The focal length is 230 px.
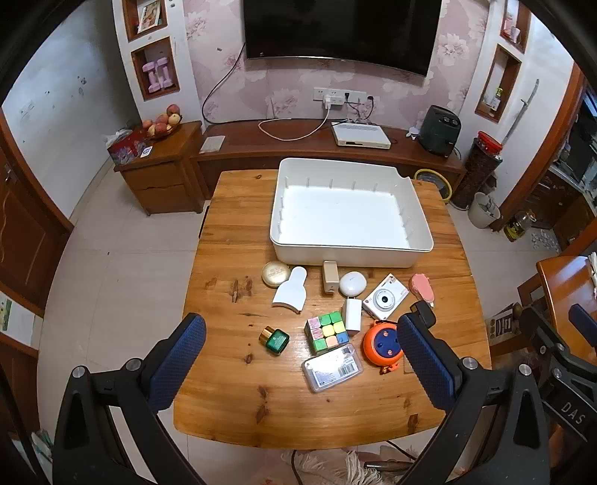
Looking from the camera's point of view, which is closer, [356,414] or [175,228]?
[356,414]

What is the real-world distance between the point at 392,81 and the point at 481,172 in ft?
2.723

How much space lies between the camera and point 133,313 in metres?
0.988

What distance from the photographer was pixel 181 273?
113.3 cm

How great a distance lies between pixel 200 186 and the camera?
128.6 centimetres

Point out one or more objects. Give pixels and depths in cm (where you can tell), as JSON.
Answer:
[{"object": "green jar", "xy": [275, 338], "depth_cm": 33.8}, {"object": "white pebble-shaped case", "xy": [352, 284], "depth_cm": 40.8}, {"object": "gold compact", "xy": [275, 273], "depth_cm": 42.1}, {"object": "empty white bin", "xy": [351, 209], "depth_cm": 53.2}, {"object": "colour cube", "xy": [327, 331], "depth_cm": 33.0}, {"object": "clear plastic case", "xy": [332, 368]}]

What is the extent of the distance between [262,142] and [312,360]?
1.159 metres

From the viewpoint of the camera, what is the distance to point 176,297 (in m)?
1.059

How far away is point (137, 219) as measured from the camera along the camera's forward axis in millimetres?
1331

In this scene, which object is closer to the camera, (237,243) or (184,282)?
(237,243)

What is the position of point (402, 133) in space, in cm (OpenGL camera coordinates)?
(70.0, 79.2, -130.5)

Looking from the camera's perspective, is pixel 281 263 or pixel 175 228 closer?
pixel 281 263

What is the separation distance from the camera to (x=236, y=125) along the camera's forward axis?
1290 millimetres

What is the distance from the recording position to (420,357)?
0.081 meters

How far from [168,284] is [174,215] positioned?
1.632ft

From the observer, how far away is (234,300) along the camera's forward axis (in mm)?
408

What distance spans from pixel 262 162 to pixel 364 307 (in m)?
1.044

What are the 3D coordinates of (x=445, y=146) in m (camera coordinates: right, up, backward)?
(0.906, 0.641, -1.106)
